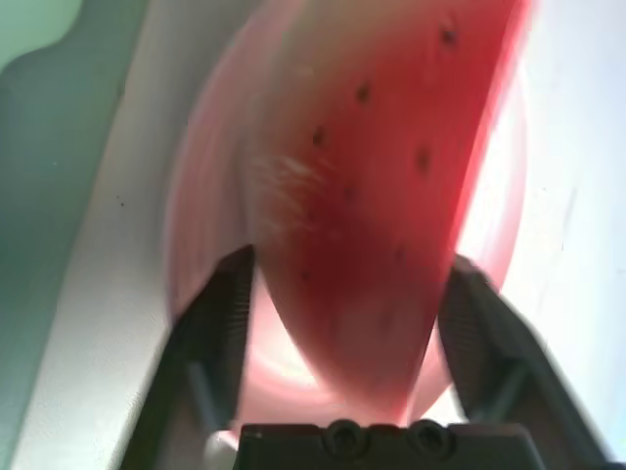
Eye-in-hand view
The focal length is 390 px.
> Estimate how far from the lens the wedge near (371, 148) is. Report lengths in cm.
9
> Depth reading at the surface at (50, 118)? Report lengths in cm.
9
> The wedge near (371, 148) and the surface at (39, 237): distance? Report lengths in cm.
8
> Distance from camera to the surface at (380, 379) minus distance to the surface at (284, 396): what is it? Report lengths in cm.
-5
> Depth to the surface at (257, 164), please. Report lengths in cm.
11
